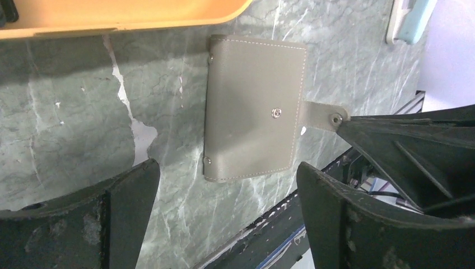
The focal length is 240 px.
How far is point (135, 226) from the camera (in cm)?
11.5
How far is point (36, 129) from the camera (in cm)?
11.5
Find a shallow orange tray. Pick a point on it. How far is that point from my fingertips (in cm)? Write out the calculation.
Where the fingertips would meet: at (226, 164), depth ≈ 14.9 cm
Shallow orange tray: at (51, 18), depth ≈ 10.5 cm
Ahead = object depth - fingertip depth = 10.5 - 14.9 = -4.4 cm
Right of the fingertips ≈ -7.5 cm
Down from the fingertips ≈ -6.9 cm
Straight-line distance = √(ahead² + right² + down²) = √((-4.4)² + (-7.5)² + (-6.9)²) = 11.1 cm
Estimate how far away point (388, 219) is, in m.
0.063
